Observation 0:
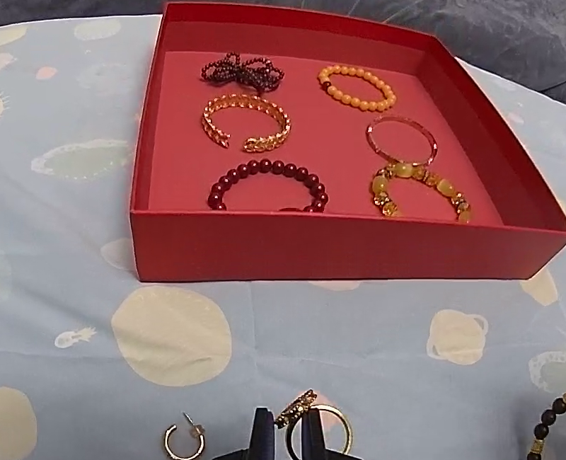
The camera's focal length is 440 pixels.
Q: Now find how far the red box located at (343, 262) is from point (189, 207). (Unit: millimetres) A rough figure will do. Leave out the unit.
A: 88
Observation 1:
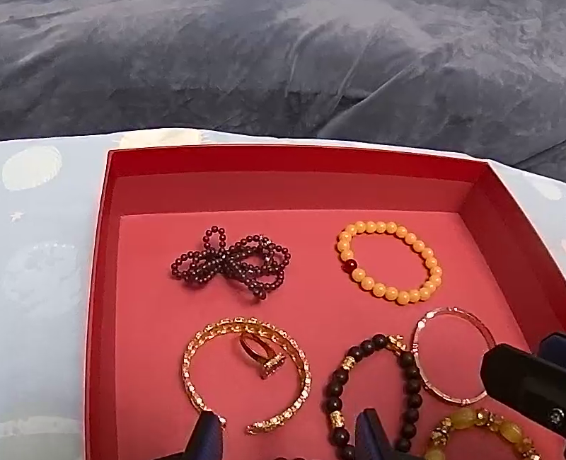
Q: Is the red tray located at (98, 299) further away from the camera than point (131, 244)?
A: No
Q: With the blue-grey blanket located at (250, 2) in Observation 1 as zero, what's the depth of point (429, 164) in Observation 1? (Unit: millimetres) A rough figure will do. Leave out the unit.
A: -435
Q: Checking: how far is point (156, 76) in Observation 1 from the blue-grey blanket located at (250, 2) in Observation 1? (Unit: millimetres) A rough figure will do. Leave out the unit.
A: 222
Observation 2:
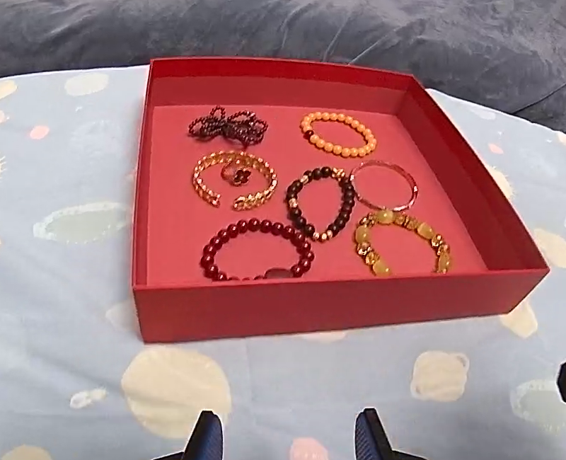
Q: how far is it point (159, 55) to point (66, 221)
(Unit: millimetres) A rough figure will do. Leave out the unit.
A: 608
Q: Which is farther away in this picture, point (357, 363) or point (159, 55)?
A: point (159, 55)
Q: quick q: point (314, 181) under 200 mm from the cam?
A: No
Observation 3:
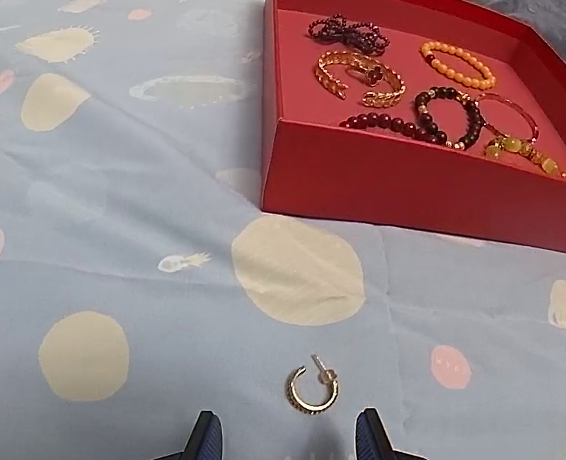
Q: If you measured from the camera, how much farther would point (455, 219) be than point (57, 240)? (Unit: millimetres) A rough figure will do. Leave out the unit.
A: 27
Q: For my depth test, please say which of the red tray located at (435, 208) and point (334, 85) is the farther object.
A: point (334, 85)
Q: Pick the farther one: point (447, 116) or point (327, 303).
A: point (447, 116)
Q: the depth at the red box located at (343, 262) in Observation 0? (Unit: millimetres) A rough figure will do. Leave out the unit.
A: 208
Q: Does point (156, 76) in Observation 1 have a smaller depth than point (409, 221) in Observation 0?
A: No
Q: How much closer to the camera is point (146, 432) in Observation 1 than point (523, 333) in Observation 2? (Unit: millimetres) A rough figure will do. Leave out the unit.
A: 95
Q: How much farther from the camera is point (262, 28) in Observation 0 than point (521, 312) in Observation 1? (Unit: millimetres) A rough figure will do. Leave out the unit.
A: 105
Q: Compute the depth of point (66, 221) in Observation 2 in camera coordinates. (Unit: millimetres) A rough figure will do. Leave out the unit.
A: 263
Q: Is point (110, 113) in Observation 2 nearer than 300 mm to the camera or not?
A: No
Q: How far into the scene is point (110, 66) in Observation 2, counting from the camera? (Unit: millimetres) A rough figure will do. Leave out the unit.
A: 755
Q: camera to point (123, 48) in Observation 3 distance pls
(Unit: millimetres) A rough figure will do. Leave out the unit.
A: 268
